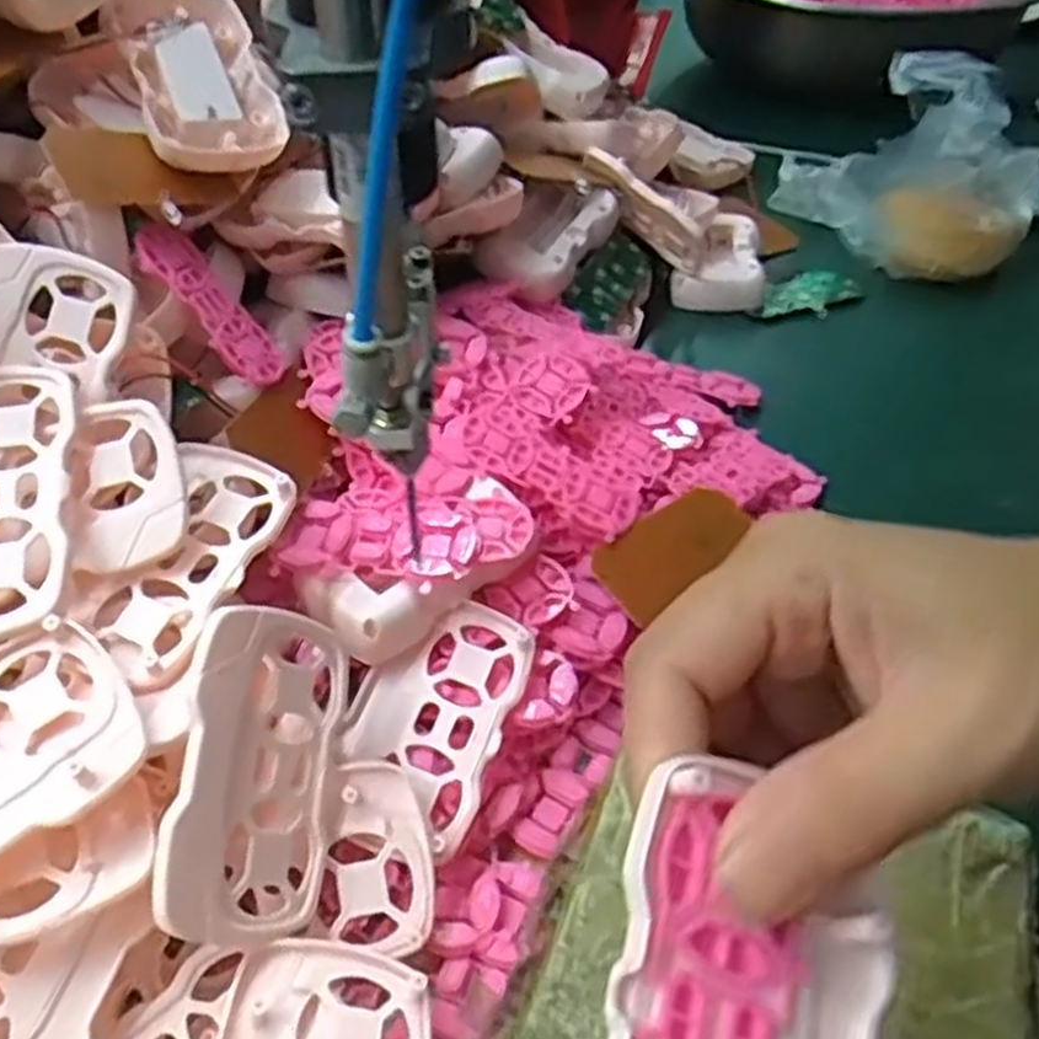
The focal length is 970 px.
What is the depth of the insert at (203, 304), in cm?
37.8
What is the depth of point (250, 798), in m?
0.277
